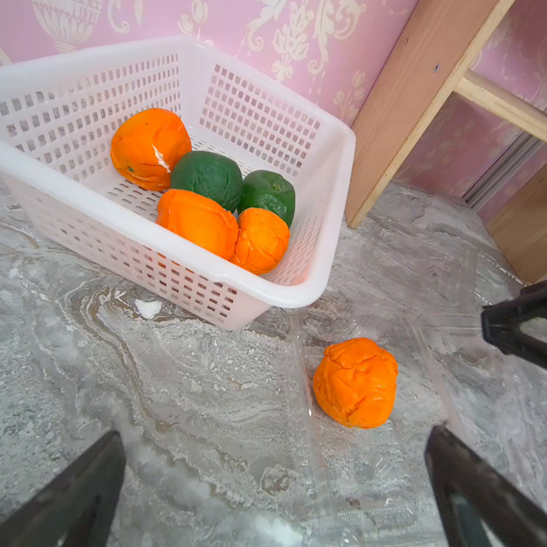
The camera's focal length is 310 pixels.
teleop here, will the orange at (x=358, y=371) fit between the pads at 140 millimeters open? Return a boolean.
True
